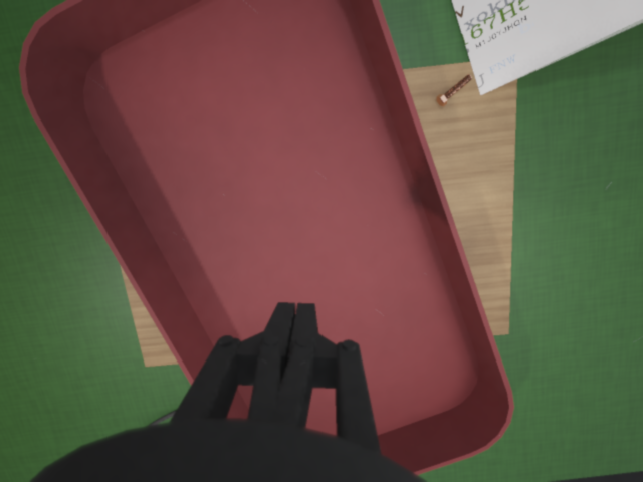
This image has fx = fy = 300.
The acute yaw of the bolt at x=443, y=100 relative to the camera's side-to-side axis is 40 degrees.
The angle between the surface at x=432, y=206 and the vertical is 0 degrees.
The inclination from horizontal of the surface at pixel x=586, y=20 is 38 degrees.
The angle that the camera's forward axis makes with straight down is 12 degrees.
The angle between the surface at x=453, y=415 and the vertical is 0 degrees.
